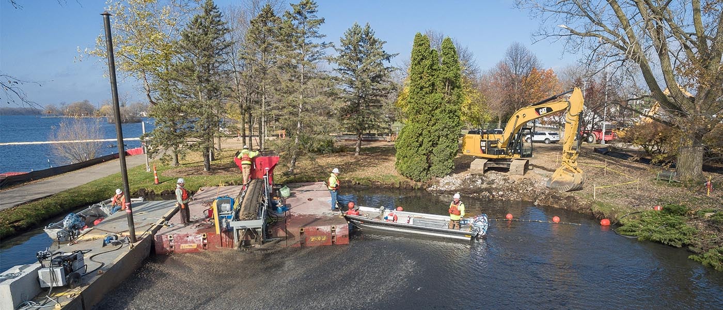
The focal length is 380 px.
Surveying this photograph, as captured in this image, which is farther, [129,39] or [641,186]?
[129,39]

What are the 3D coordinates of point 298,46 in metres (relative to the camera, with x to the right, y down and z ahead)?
(-3.91, -6.78, 23.52)

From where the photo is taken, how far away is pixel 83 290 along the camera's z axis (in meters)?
8.48

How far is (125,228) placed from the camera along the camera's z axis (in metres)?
12.8

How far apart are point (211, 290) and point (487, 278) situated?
756 cm

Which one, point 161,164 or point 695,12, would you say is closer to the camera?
point 695,12

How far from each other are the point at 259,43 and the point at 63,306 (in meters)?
21.6

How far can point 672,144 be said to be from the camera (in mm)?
16156

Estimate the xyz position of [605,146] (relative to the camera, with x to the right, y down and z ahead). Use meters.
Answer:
(23.05, -0.80, 35.62)

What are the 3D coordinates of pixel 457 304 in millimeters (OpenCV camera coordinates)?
(2412, 3731, 9445)

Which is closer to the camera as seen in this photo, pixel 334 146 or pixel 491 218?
pixel 491 218

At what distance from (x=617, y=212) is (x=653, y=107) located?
1574 cm

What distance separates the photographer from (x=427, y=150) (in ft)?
73.9

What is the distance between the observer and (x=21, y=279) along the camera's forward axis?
25.0 ft

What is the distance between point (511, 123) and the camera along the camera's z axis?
21.3 metres

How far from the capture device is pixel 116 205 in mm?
15328

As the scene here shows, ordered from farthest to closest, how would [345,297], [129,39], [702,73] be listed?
[129,39] → [702,73] → [345,297]

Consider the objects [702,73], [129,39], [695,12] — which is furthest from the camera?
[129,39]

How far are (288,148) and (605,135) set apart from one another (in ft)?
122

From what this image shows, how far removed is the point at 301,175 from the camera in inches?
953

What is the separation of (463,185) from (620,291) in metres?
12.0

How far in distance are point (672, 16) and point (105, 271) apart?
24.5 meters

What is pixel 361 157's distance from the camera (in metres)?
30.3
